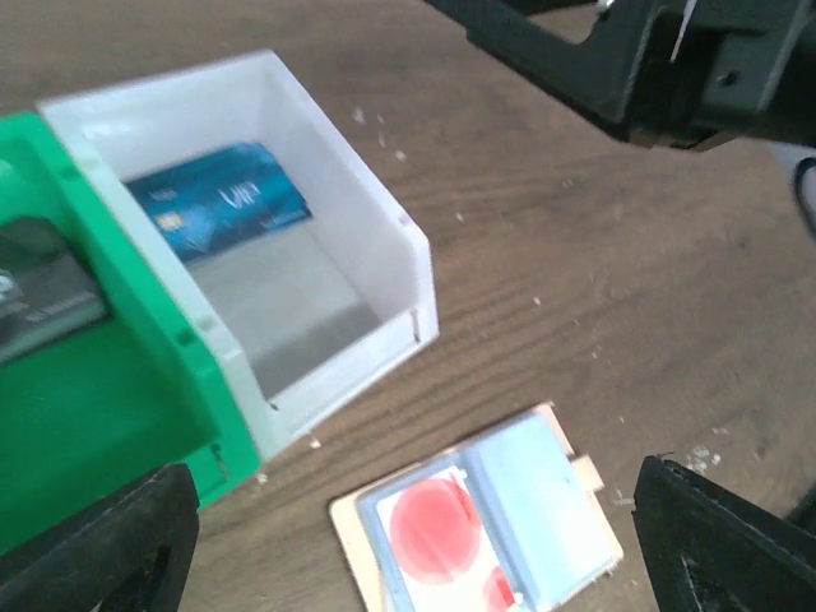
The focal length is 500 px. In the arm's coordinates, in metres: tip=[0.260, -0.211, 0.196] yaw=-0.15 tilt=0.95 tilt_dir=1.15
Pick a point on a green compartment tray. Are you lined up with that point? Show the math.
Green compartment tray: at (123, 398)
Spot straight below the gripper: (287, 533)
Offset right in the image ≈ -0.088 m
Offset up in the image ≈ 0.060 m
Image right, in the arm's axes = (cos(yaw), sin(yaw)) = (cos(-0.15), sin(-0.15)) = (0.989, -0.149)
Image up, in the arm's axes = (-sin(yaw), cos(yaw)) = (0.149, 0.989)
Move = offset right × image right + offset up × image up = -0.088 × (0.989, -0.149) + 0.060 × (0.149, 0.989) = (-0.078, 0.072) m
Goal = tip + move = (0.260, -0.211) + (-0.078, 0.072) = (0.182, -0.139) m
Length of the move = √((-0.078)² + 0.072²) = 0.106 m
Lined up (within 0.02 m)? 0.106 ≥ 0.02, so no
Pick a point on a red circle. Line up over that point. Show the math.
Red circle: at (435, 528)
Spot straight below the gripper: (287, 533)
Offset right in the image ≈ 0.077 m
Offset up in the image ≈ 0.003 m
Image right, in the arm's axes = (cos(yaw), sin(yaw)) = (cos(-0.15), sin(-0.15)) = (0.989, -0.149)
Image up, in the arm's axes = (-sin(yaw), cos(yaw)) = (0.149, 0.989)
Move = offset right × image right + offset up × image up = 0.077 × (0.989, -0.149) + 0.003 × (0.149, 0.989) = (0.077, -0.009) m
Goal = tip + move = (0.260, -0.211) + (0.077, -0.009) = (0.337, -0.220) m
Length of the move = √(0.077² + (-0.009)²) = 0.078 m
Lined up to begin with (within 0.02 m)? 0.078 ≥ 0.02, so no
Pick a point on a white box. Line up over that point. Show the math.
White box: at (301, 330)
Spot straight below the gripper: (287, 533)
Offset right in the image ≈ -0.004 m
Offset up in the image ≈ 0.111 m
Image right, in the arm's axes = (cos(yaw), sin(yaw)) = (cos(-0.15), sin(-0.15)) = (0.989, -0.149)
Image up, in the arm's axes = (-sin(yaw), cos(yaw)) = (0.149, 0.989)
Move = offset right × image right + offset up × image up = -0.004 × (0.989, -0.149) + 0.111 × (0.149, 0.989) = (0.013, 0.110) m
Goal = tip + move = (0.260, -0.211) + (0.013, 0.110) = (0.273, -0.101) m
Length of the move = √(0.013² + 0.110²) = 0.111 m
Lined up to begin with (within 0.02 m)? 0.111 ≥ 0.02, so no
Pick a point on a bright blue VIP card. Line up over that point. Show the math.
Bright blue VIP card: at (211, 203)
Spot straight below the gripper: (287, 533)
Offset right in the image ≈ -0.065 m
Offset up in the image ≈ 0.168 m
Image right, in the arm's axes = (cos(yaw), sin(yaw)) = (cos(-0.15), sin(-0.15)) = (0.989, -0.149)
Image up, in the arm's axes = (-sin(yaw), cos(yaw)) = (0.149, 0.989)
Move = offset right × image right + offset up × image up = -0.065 × (0.989, -0.149) + 0.168 × (0.149, 0.989) = (-0.039, 0.176) m
Goal = tip + move = (0.260, -0.211) + (-0.039, 0.176) = (0.221, -0.035) m
Length of the move = √((-0.039)² + 0.176²) = 0.180 m
Lined up to begin with (within 0.02 m)? 0.180 ≥ 0.02, so no
